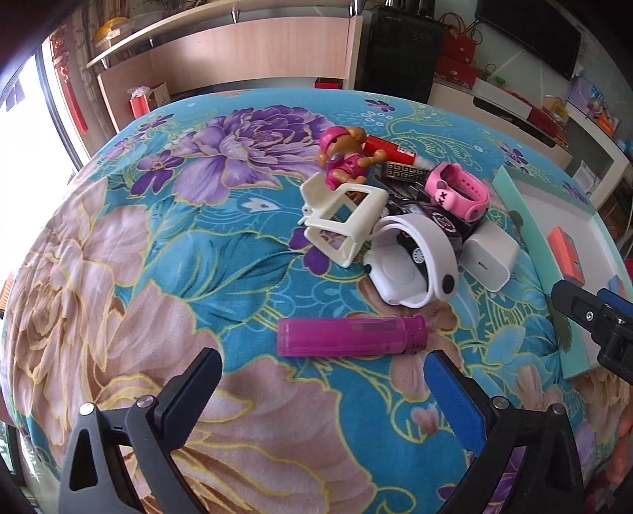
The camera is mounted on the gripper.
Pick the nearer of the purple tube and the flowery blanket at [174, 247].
the purple tube
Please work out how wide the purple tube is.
1.9 centimetres
